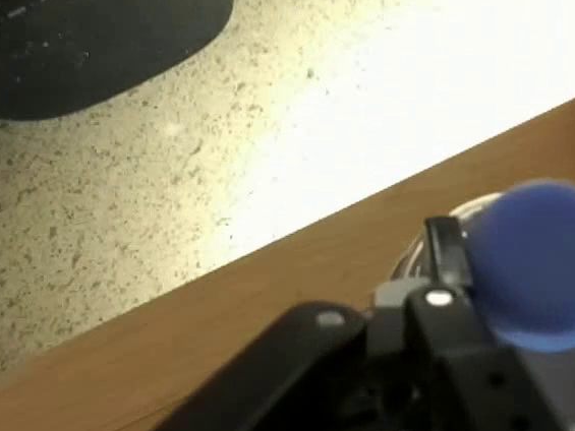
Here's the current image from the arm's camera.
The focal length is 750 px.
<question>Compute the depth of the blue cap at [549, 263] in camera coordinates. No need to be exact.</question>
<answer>approximately 14 centimetres</answer>
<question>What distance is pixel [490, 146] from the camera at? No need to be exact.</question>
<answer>approximately 35 centimetres</answer>
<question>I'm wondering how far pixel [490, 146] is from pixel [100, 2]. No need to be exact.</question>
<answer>approximately 38 centimetres</answer>
